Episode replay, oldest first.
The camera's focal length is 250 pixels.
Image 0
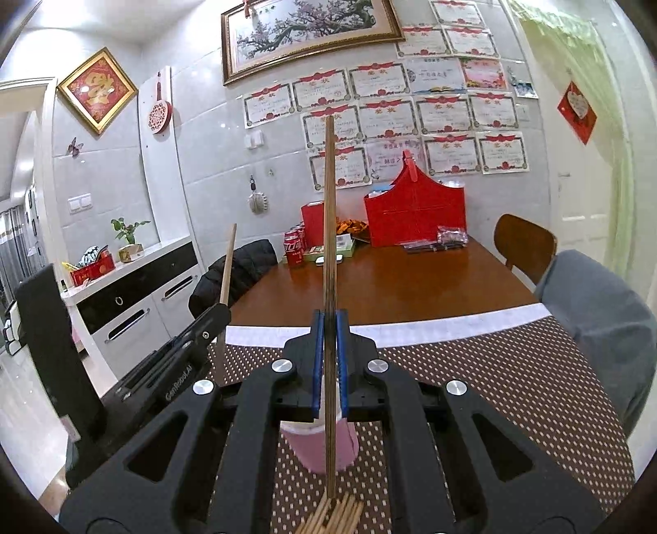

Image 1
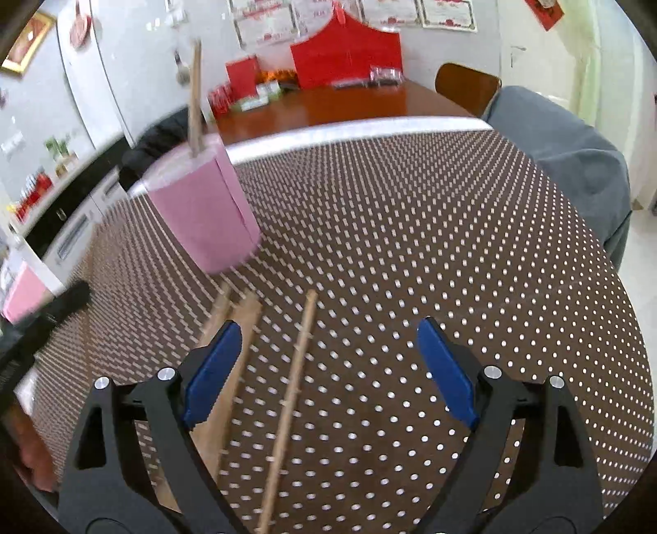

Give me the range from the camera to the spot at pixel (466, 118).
~0.418 m

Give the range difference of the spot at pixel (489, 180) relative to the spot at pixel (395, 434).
~0.148 m

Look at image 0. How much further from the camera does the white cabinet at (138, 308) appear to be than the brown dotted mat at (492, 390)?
~0.691 m

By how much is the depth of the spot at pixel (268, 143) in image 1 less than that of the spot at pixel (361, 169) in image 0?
0.690 m

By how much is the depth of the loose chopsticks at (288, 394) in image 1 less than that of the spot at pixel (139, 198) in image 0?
1.155 m

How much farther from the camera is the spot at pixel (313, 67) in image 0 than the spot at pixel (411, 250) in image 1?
0.789 m

